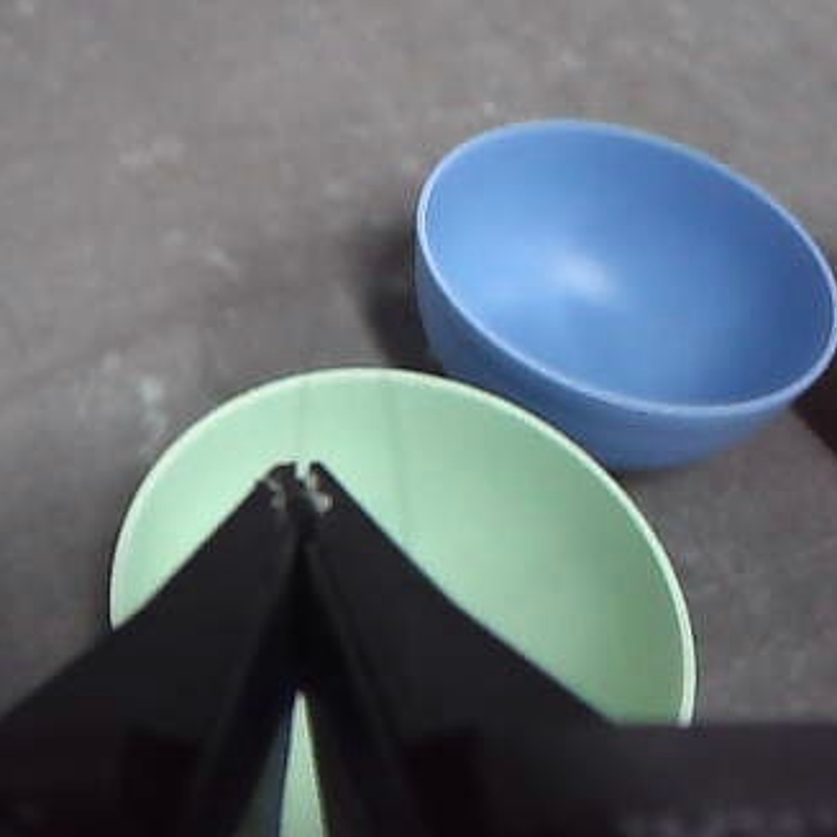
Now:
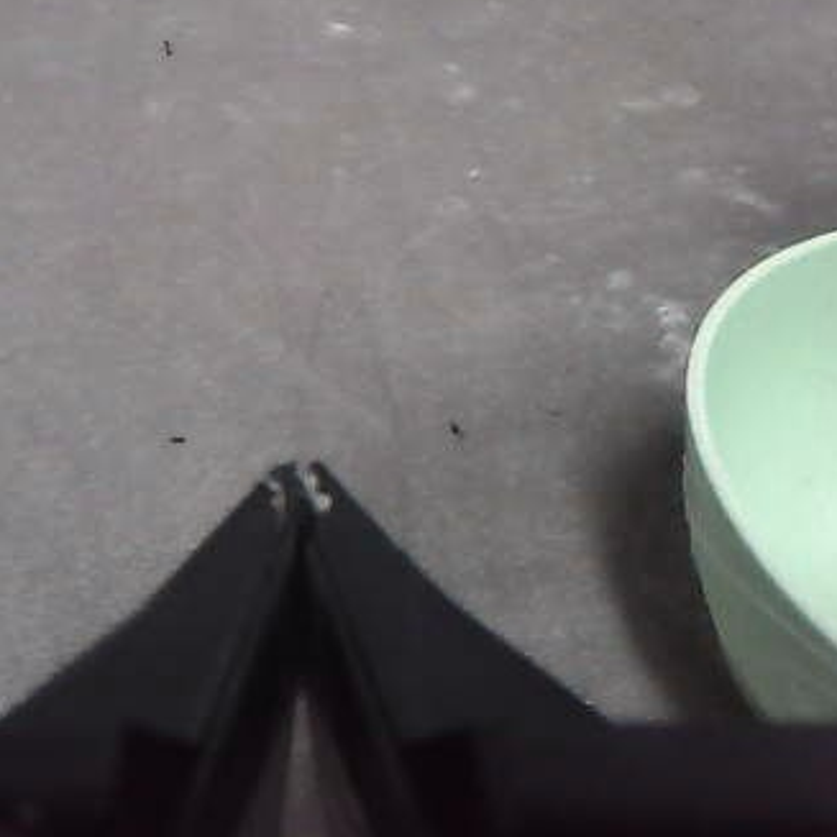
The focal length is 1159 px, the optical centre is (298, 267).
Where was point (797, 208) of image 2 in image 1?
[254, 265]
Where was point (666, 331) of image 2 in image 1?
[147, 409]
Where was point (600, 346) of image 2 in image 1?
[94, 434]
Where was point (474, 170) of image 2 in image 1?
out of view
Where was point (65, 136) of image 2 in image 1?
out of view
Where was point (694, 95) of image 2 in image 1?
[180, 145]
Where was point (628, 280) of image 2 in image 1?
[118, 359]
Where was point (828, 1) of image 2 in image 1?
[293, 23]
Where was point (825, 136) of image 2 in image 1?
[280, 184]
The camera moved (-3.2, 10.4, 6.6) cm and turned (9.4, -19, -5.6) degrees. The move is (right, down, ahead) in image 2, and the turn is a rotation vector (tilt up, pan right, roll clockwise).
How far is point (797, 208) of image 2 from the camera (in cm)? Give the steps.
Same point in image 1: (254, 265)
Lens distortion: small
Without the rotation = (254, 265) rotated by (-9.4, 19, 5.6) degrees = (642, 478)
Disparity in y = 478 - 208 = 270 px
Pixels from centre = 478 - 267 = 211 px
Depth = (focal length · move down - pixels from centre · move ahead) / disparity = (1159 · 10.4 - 211 · 6.6) / 270 = (12053.6 - 1392.6) / 270 = 10661 / 270 = 39.5 cm
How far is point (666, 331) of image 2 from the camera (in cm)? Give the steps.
Same point in image 1: (147, 409)
Lens distortion: small
Without the rotation = (147, 409) rotated by (-9.4, 19, 5.6) degrees = (513, 615)
Disparity in y = 615 - 331 = 284 px
Pixels from centre = 615 - 267 = 348 px
Depth = (focal length · move down - pixels from centre · move ahead) / disparity = (1159 · 10.4 - 348 · 6.6) / 284 = (12053.6 - 2296.8) / 284 = 9756.8 / 284 = 34.4 cm
